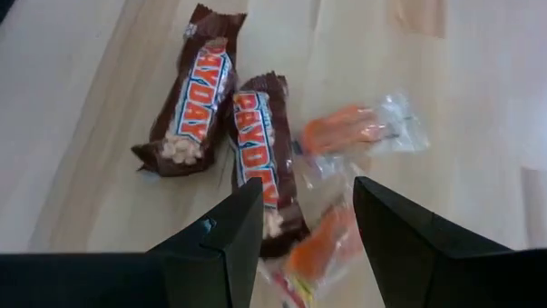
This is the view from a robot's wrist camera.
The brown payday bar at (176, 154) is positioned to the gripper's left.
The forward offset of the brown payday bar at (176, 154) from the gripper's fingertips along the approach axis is 0.03 m.
